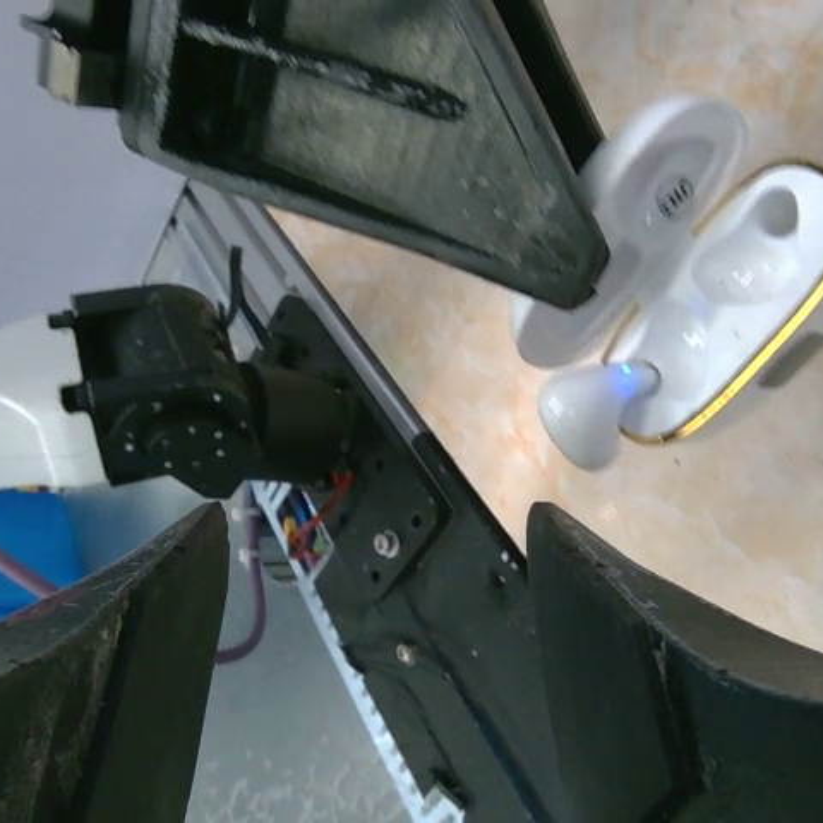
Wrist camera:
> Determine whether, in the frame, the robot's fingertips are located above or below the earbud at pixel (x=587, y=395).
below
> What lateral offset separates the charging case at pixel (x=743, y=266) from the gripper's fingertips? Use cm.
right by 6 centimeters
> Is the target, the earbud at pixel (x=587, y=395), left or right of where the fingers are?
right
